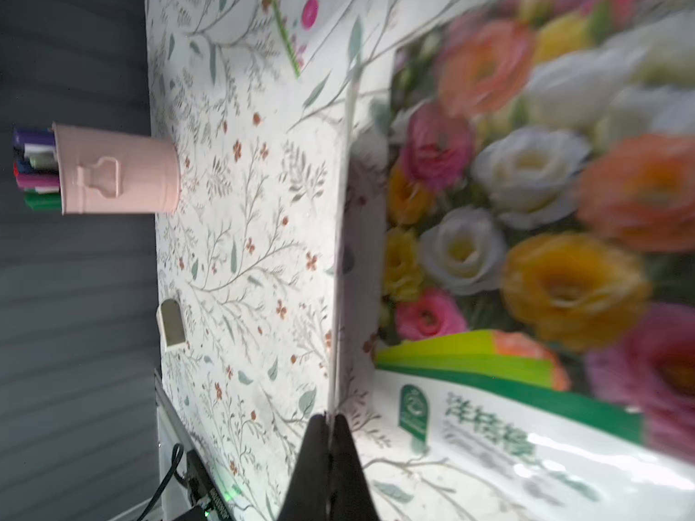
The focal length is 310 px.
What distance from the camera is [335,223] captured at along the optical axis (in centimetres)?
18.6

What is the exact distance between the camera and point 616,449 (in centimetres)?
10.4

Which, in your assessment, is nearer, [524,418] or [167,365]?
[524,418]

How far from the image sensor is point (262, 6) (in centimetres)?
21.8

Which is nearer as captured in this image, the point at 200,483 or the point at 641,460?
the point at 641,460

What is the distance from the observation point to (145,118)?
1.537 ft

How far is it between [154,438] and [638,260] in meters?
0.781

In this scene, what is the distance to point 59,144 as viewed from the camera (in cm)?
29.6

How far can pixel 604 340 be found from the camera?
4.08 inches

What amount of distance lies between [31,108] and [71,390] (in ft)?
1.349

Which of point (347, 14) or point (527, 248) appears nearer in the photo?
point (527, 248)

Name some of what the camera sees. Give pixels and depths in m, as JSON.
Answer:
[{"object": "rose-like-bloom packet", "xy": [524, 224], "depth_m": 0.116}]

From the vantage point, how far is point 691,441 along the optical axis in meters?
0.093

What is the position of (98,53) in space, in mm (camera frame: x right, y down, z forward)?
(-353, -274, 412)

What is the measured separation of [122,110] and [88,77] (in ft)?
0.167

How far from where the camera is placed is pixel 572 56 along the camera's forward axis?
0.102 metres

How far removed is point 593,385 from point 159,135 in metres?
0.504

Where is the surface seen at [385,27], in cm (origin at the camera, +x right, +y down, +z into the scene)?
(1.8, -10.5, 14.9)
